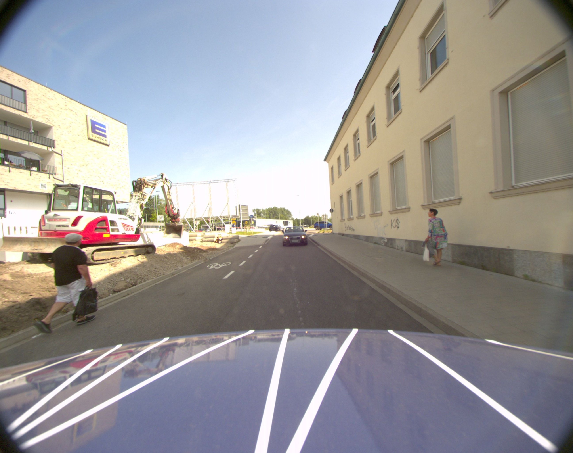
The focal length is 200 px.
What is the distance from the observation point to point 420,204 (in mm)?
7261

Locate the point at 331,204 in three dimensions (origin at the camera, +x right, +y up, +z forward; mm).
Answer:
(4980, 2796, 22782)

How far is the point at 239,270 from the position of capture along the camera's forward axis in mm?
7974

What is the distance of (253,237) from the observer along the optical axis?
2271 centimetres

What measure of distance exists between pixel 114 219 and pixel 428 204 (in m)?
10.6

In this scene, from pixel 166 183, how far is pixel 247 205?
3067 cm

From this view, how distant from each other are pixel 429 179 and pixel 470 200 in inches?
73.0

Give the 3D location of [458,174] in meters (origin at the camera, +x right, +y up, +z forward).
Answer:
(4.70, 1.49, 5.53)

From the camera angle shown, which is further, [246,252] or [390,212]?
[246,252]

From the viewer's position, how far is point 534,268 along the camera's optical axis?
12.8 feet

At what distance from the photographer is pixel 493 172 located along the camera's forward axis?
4.62m

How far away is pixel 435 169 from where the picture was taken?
670 centimetres

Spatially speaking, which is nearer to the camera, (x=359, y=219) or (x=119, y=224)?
(x=119, y=224)

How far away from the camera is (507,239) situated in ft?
14.4

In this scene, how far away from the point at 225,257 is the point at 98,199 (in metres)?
6.26

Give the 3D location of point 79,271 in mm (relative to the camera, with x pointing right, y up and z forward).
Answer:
(-3628, -736, 3500)

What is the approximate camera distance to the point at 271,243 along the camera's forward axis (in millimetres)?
17310

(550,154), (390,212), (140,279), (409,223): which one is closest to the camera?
(550,154)

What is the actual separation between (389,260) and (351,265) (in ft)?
5.34

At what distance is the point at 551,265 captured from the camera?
3635 millimetres

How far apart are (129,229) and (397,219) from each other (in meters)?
10.7

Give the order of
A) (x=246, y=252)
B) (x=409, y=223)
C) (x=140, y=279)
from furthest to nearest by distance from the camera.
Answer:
(x=246, y=252) → (x=409, y=223) → (x=140, y=279)

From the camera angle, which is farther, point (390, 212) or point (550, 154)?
point (390, 212)
